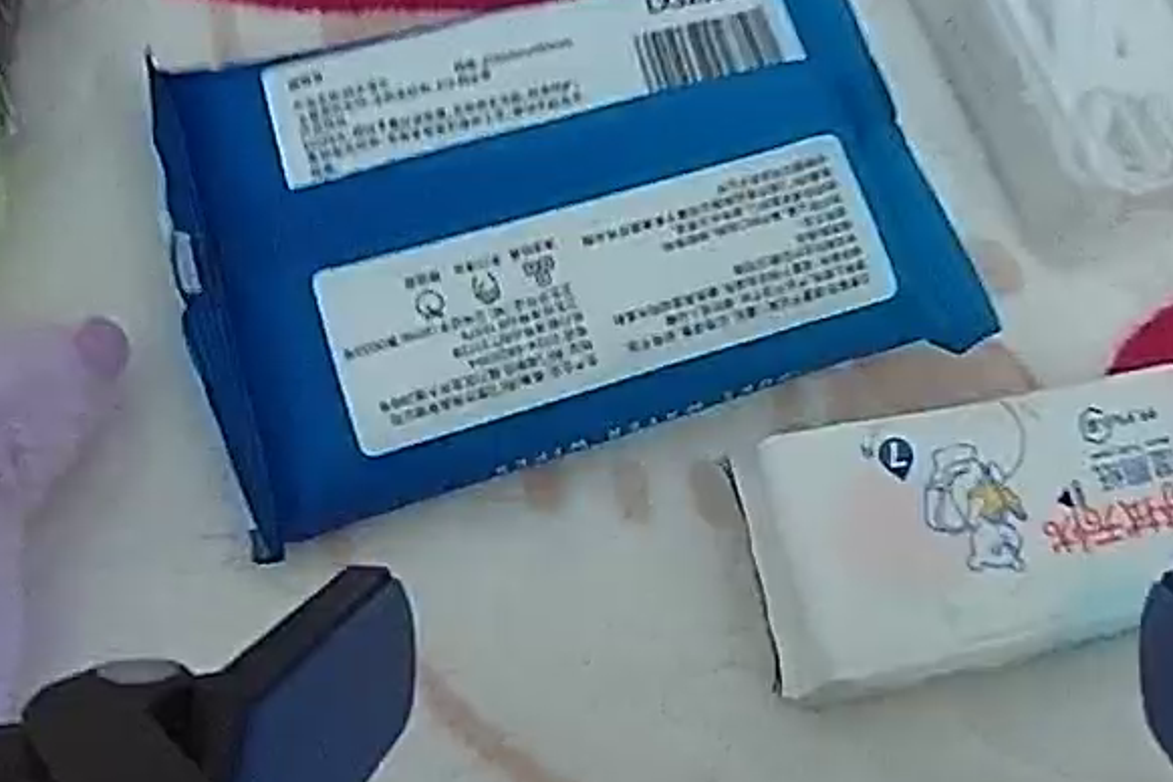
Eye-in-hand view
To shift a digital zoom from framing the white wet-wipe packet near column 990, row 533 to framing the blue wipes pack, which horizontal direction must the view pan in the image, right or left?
Left.
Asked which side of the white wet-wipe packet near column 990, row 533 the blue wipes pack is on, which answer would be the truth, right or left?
Left.
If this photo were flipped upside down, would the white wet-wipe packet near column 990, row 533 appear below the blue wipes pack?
No.
